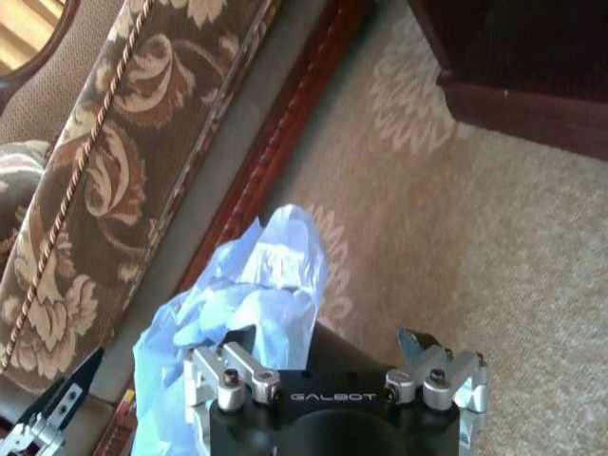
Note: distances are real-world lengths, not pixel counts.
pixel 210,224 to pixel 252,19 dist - 35.9 cm
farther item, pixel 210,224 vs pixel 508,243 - pixel 210,224
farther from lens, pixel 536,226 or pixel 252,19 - pixel 252,19
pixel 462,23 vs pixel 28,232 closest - pixel 462,23
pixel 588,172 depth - 35.5 cm
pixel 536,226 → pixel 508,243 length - 3.3 cm
